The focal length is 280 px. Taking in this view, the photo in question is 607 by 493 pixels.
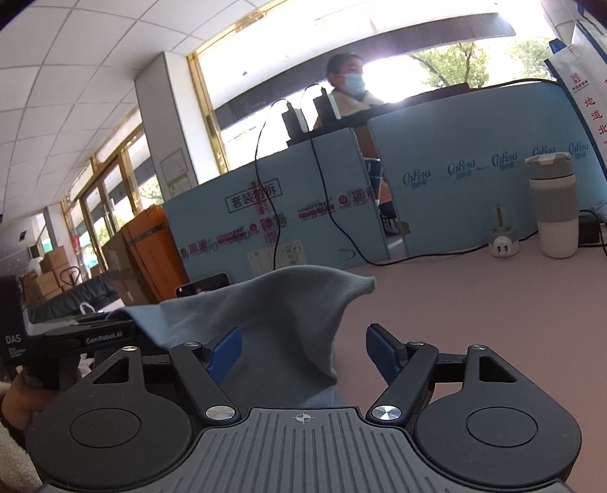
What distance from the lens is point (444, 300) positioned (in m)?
0.338

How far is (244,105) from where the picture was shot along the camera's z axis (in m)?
2.923

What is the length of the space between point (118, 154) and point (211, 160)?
1.762 metres

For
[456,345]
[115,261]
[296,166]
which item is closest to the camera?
[456,345]

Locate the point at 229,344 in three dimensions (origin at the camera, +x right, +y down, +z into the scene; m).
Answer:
(-0.032, 0.035, 0.113)

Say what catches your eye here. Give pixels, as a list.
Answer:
- cream-and-grey cup (554, 205)

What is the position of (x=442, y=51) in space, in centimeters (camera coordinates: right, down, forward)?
(176.8, -268.6, 255.5)

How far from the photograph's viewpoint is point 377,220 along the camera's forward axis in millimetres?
536

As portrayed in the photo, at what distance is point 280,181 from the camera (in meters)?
0.556

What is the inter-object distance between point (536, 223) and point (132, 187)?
3.836 meters

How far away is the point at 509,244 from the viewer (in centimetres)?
35.5

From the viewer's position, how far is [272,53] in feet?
8.824

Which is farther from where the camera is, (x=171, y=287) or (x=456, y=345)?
(x=171, y=287)

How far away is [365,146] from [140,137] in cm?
333.1

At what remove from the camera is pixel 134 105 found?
8.292ft

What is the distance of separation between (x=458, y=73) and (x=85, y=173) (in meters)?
5.646

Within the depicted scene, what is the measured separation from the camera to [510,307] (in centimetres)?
26.0
